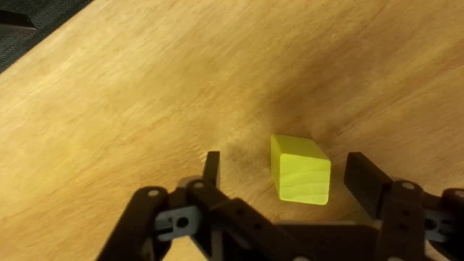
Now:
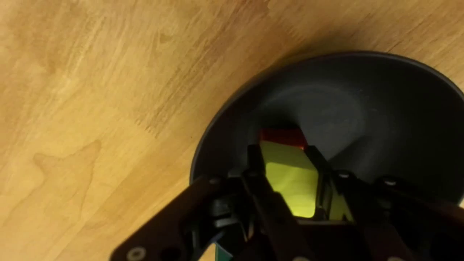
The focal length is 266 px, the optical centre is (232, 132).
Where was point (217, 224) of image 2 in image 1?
on the gripper
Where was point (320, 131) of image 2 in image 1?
out of view
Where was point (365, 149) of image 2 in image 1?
out of view
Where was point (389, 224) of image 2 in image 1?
on the gripper
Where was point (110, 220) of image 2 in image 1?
out of view
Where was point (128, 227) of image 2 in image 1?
out of view
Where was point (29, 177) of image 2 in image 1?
out of view
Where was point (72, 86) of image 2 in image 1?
hidden
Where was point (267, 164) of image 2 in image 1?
moved
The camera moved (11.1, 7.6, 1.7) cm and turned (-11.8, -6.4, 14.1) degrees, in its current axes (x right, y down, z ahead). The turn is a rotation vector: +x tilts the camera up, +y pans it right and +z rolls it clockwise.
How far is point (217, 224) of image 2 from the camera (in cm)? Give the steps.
Match in image 1: it moves with the camera, so can't triangulate
Estimated depth ≈ 12.0 cm
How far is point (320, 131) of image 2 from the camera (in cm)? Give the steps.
Match in image 1: out of view, so can't triangulate
Estimated depth ≈ 21.4 cm
